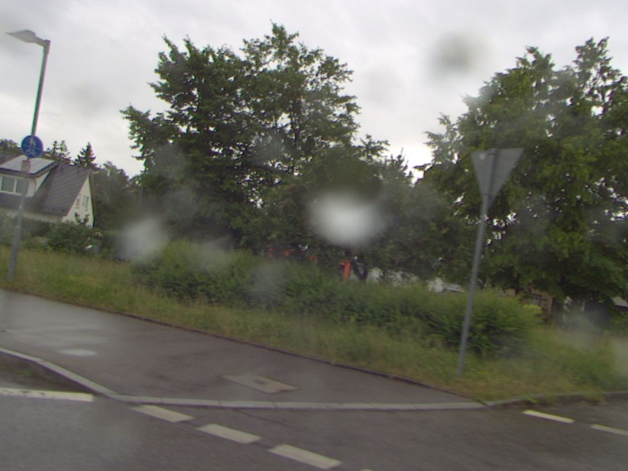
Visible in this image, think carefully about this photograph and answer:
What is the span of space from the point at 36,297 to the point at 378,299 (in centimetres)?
551

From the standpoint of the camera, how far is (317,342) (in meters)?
9.06

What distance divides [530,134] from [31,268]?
14.2 metres

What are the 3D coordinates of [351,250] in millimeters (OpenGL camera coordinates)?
(758, -292, -13113)

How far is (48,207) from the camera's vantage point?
173ft

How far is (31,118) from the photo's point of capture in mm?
11732

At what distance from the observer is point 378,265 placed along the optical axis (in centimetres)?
1238

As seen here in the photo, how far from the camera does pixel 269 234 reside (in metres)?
11.7

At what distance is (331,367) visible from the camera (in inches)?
318

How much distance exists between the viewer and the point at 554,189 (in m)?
19.2

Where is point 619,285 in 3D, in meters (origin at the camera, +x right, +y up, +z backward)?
(8.73, -1.39, -18.81)

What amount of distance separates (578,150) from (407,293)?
10065 mm

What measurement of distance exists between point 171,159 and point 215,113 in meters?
2.43

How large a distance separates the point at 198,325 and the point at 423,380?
3.47 metres

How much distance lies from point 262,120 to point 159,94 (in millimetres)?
3802

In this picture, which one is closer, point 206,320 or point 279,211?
point 206,320

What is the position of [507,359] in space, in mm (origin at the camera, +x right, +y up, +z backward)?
(2698, -1672, -9115)

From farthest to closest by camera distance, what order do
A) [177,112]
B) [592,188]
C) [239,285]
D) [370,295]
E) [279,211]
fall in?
[177,112], [592,188], [279,211], [239,285], [370,295]

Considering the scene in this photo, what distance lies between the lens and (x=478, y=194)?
19967 mm

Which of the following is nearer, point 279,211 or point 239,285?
point 239,285

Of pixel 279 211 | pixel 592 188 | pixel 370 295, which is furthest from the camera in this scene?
pixel 592 188

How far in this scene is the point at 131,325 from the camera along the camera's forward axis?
8748mm

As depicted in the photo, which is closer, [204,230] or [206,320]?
[206,320]
